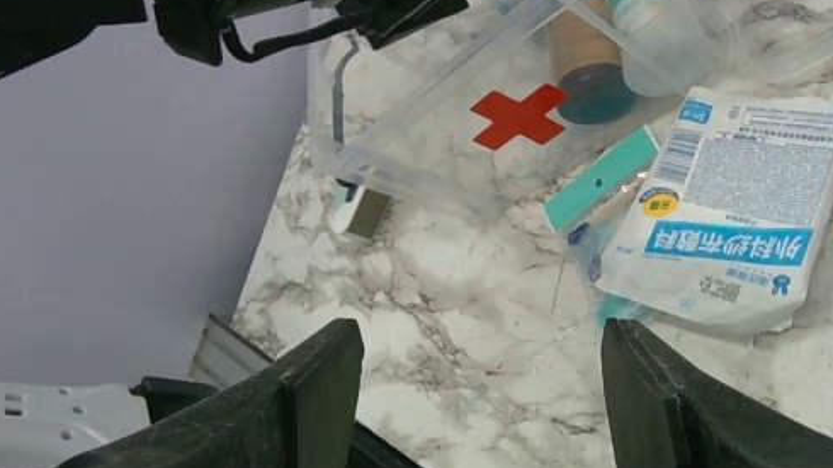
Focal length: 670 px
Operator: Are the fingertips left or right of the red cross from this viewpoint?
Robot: Left
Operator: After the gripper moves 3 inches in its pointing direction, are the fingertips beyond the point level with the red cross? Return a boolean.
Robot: False
